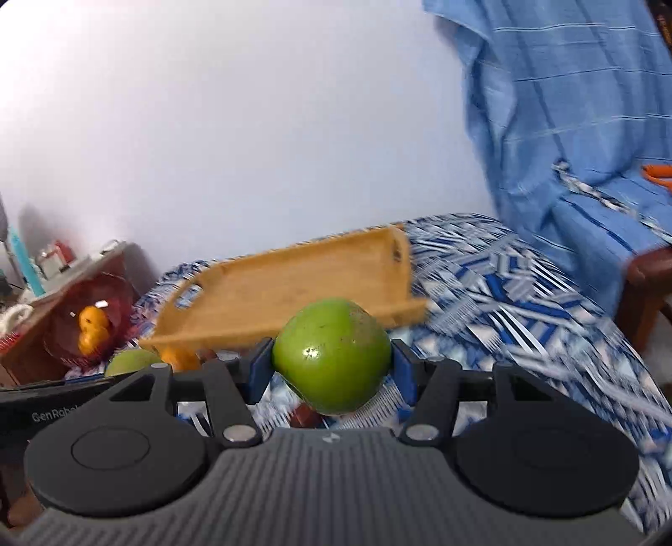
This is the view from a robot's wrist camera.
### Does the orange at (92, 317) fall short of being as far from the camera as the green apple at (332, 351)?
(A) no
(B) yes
A

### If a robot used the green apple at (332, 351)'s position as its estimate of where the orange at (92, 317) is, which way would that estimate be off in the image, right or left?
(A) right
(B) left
A

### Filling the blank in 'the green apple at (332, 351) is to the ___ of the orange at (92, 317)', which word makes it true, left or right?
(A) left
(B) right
B

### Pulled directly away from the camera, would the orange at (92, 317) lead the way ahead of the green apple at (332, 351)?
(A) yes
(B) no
A

